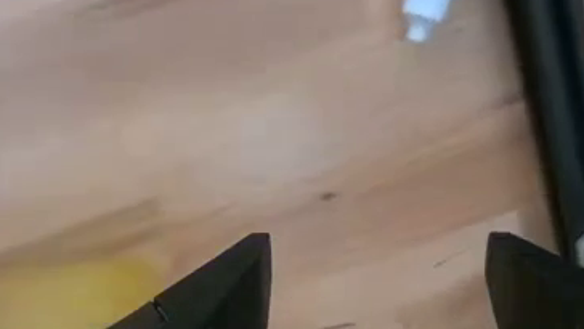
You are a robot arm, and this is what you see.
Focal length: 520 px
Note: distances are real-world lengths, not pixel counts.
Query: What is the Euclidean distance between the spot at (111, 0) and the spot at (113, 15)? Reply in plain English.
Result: The 3D distance between the spot at (111, 0) and the spot at (113, 15) comes to 0.005 metres.
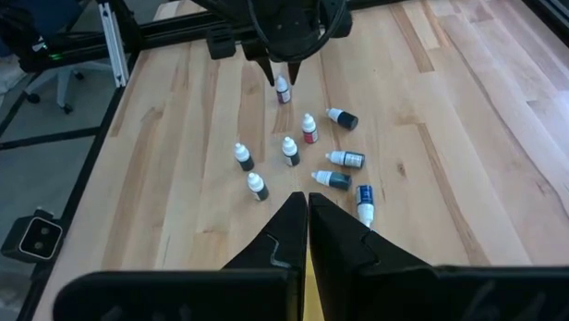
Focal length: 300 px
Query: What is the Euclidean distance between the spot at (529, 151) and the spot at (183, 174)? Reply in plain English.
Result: The 3D distance between the spot at (529, 151) and the spot at (183, 174) comes to 0.439 metres.
